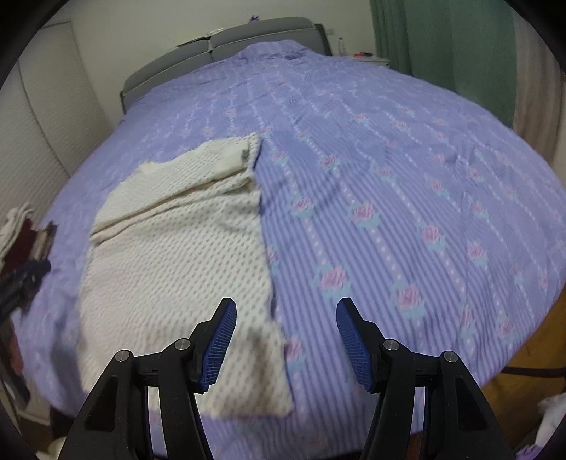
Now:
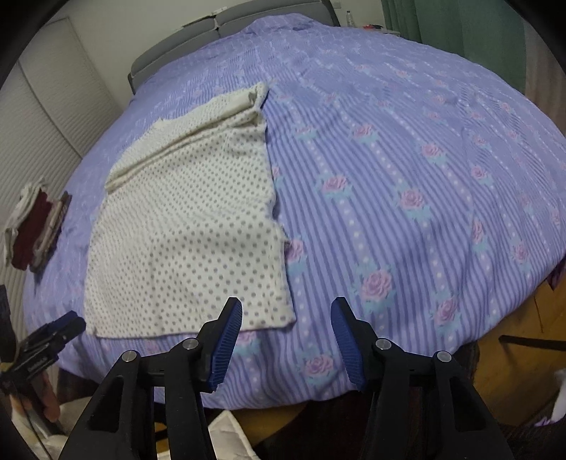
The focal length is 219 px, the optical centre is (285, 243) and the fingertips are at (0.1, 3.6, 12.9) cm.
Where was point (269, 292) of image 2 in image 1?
[269, 388]
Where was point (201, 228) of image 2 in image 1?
[195, 315]
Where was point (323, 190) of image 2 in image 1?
[321, 286]
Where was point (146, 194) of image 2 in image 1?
[134, 257]
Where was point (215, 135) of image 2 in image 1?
[205, 202]
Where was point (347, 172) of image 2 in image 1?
[346, 264]
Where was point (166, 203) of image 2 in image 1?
[157, 275]
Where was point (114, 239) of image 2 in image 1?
[104, 301]
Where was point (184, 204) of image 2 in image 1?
[176, 281]
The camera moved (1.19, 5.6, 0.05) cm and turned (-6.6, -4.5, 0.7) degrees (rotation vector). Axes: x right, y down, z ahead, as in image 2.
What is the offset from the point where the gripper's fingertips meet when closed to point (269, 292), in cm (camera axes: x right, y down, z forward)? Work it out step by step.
In image 1: (269, 388)
Lens distortion: too large to triangulate
Depth by eye ≈ 14.5 cm
Right of the camera = (x − centre x) × depth ÷ focal length = (269 − 285) × 14.5 ÷ 219 = -1.1 cm
Down from the camera = (y − centre y) × depth ÷ focal length = (292 − 243) × 14.5 ÷ 219 = 3.2 cm
Offset = (right, down, depth) − fingertips = (-1.1, 3.2, 14.5) − (0.1, 3.6, 12.9) = (-1.2, -0.4, 1.6) cm
If I closed now, would that point be between the fingertips? no
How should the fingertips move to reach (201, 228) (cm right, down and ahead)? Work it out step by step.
In image 1: (195, 315)
Lens distortion: too large to triangulate
Depth by eye ≈ 16.7 cm
Right of the camera ≈ -6.8 cm
Down from the camera ≈ -1.3 cm
Offset = (right, down, depth) − fingertips = (-6.8, -1.3, 16.7) − (0.1, 3.6, 12.9) = (-6.9, -4.9, 3.8) cm
If I closed now, would that point be between the fingertips? no
